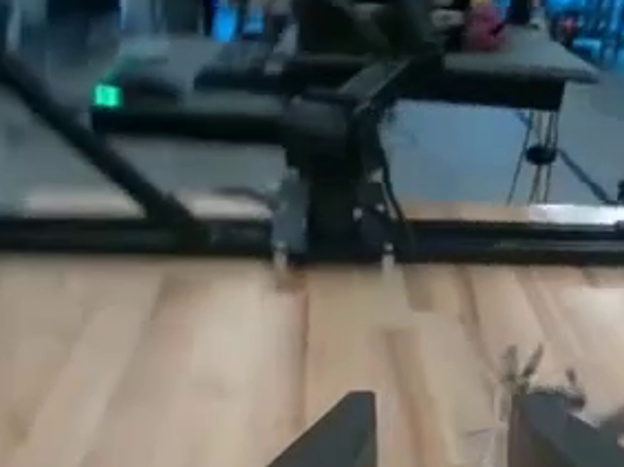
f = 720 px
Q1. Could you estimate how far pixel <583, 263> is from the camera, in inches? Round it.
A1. 29 inches

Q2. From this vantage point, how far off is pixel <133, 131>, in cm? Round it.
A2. 100 centimeters

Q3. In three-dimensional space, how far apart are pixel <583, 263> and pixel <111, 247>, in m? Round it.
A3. 0.48 meters

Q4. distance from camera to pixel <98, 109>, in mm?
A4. 995 millimeters

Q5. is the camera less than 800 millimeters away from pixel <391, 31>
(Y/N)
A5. Y

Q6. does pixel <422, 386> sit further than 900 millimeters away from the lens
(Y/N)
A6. N

